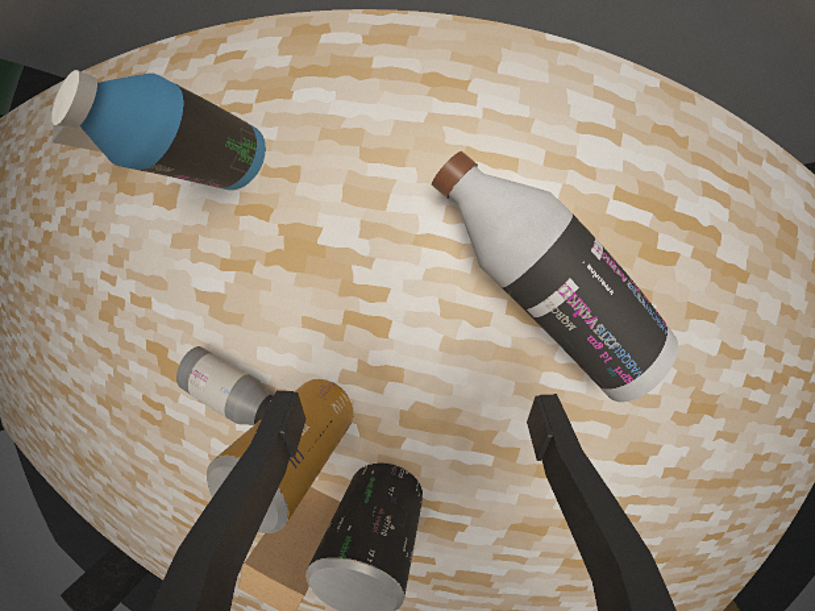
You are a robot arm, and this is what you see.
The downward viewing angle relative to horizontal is 79°.
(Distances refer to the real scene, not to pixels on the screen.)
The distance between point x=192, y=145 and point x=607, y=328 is 278 millimeters.
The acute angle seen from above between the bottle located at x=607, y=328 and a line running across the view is 42°.
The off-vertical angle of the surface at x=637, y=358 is 82°.
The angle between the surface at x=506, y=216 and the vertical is 61°.
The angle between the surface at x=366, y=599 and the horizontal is 0°.
